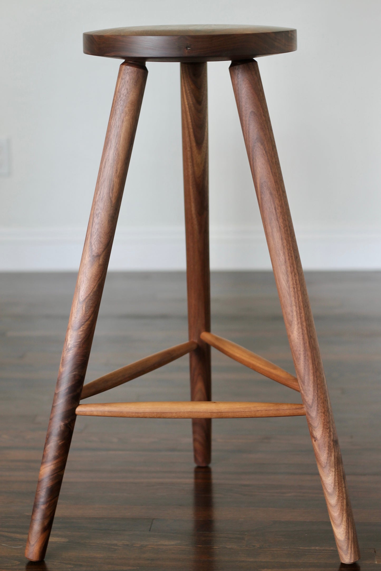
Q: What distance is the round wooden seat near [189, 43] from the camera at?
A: 1.40 m
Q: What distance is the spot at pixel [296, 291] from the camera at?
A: 1.49 m
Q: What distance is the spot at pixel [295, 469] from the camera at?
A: 1.85 m
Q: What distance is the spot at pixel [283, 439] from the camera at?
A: 1.98 m
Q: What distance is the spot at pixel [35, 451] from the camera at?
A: 1.93 m
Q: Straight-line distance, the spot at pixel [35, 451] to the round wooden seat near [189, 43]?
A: 0.93 m
